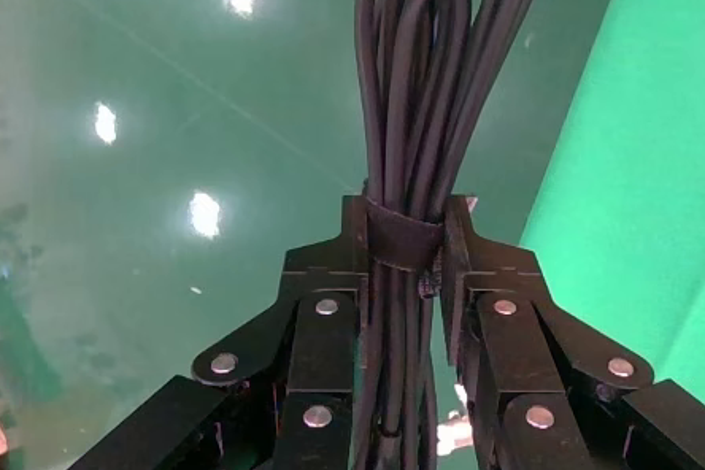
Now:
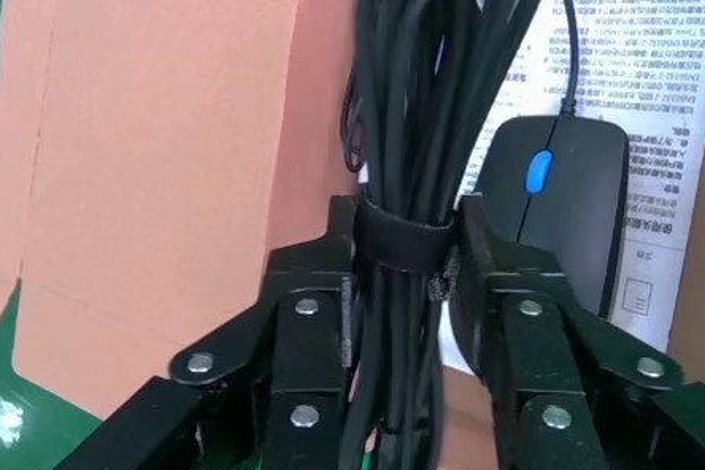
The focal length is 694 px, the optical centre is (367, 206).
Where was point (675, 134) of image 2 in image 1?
out of view
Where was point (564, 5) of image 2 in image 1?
out of view
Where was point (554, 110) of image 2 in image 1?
out of view
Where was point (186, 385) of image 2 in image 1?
on the gripper
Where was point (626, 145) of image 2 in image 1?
out of view
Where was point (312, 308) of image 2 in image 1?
on the gripper
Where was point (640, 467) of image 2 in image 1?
on the gripper
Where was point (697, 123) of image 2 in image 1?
out of view
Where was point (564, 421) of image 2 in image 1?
on the gripper
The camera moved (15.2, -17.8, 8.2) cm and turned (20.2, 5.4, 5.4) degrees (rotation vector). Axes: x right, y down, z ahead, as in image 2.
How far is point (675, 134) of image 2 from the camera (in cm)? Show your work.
Same point in image 1: out of view, so can't triangulate
Depth ~ 23.1 cm
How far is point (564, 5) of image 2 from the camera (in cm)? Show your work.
Same point in image 1: out of view, so can't triangulate
Depth ~ 25.1 cm
